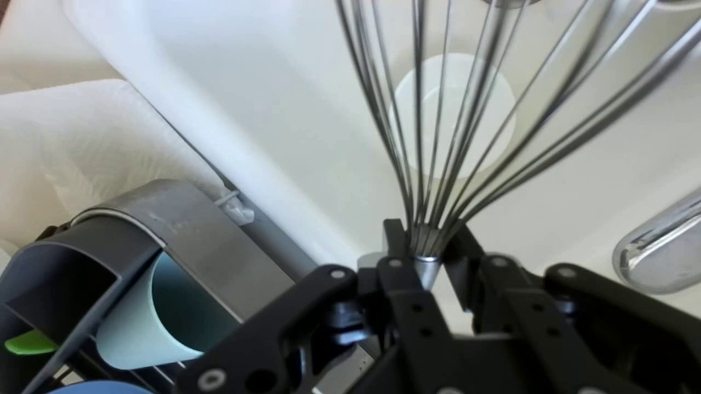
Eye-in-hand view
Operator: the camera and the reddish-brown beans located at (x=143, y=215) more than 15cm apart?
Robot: not in the image
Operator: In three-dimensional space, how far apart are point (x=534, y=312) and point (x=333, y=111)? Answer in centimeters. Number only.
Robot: 40.5
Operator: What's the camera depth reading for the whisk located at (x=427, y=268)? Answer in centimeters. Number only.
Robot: 15.3
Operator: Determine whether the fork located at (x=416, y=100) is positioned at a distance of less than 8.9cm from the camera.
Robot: not in the image
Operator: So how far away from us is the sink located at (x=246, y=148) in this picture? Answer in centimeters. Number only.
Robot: 34.3
